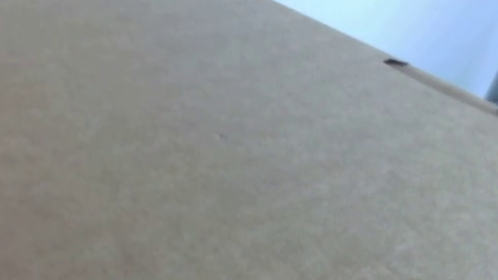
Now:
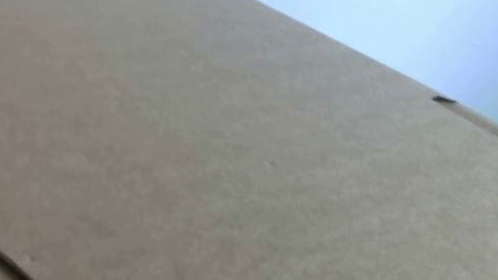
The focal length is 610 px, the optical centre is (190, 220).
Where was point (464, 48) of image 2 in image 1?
[409, 25]
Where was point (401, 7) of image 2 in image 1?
out of view
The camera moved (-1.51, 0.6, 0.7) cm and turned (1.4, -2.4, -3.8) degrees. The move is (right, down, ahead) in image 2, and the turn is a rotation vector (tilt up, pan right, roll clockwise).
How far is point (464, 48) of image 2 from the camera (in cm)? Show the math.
Same point in image 1: (409, 25)
Lens distortion: small
Without the rotation = (409, 25) rotated by (-1.4, 2.4, 3.8) degrees = (449, 54)
Disparity in x = 449 - 464 = -15 px
Pixels from centre = 449 - 190 = 259 px
Depth = (focal length * move right - pixels from centre * move ahead) / disparity = (610 * (-1.51) - 259 * 0.7) / (-15) = (-921.1 - 181.3) / (-15) = -1102.4 / (-15) = 73.5 cm
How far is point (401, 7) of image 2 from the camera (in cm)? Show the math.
Same point in image 1: out of view, so can't triangulate
Depth by eye ≈ 62.0 cm
